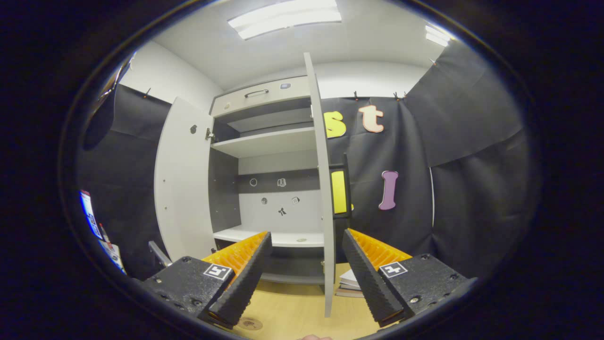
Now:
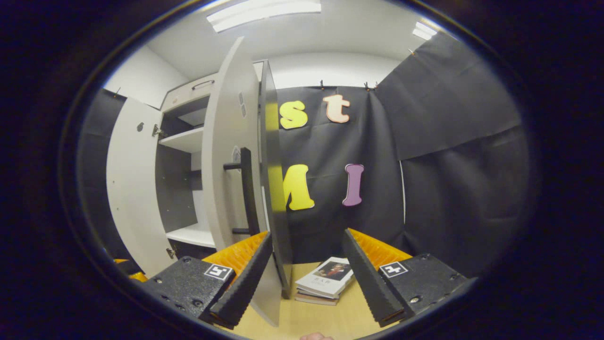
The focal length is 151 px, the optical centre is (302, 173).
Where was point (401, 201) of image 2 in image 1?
[430, 205]
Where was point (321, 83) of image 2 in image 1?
[354, 94]
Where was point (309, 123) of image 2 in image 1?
[347, 133]
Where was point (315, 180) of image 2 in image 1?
[355, 186]
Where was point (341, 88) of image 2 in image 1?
[374, 99]
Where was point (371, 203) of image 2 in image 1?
[404, 207]
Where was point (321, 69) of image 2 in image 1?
[354, 79]
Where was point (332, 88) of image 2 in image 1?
[365, 99]
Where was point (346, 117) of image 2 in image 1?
[381, 127]
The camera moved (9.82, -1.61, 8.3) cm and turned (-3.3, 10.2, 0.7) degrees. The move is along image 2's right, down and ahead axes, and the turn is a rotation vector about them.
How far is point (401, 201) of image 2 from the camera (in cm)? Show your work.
Same point in image 1: (430, 205)
Lens distortion: too large to triangulate
Depth by eye: about 85.8 cm
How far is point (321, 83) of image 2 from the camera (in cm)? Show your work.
Same point in image 1: (354, 94)
Lens distortion: too large to triangulate
Depth by eye: about 101.7 cm
